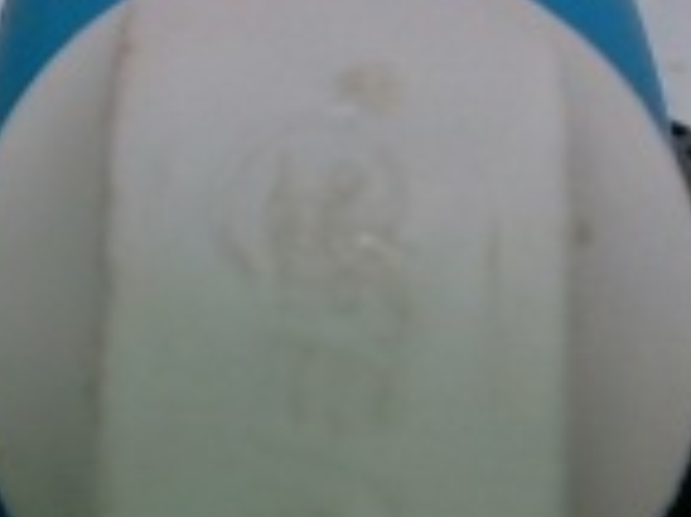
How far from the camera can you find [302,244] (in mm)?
59

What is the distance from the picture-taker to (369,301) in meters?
0.06

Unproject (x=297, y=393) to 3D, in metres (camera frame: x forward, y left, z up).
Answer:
(0.059, 0.003, -0.007)

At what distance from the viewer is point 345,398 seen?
0.193 ft

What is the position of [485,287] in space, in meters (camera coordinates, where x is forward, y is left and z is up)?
(0.060, -0.007, -0.001)

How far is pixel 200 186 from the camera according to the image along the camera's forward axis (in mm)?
59

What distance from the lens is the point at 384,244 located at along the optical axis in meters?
0.06

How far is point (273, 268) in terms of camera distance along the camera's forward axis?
2.32 inches

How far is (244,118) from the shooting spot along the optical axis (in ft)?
0.20

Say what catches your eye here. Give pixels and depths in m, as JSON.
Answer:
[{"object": "white cap", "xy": [335, 355], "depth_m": 0.059}]

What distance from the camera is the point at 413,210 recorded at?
60mm
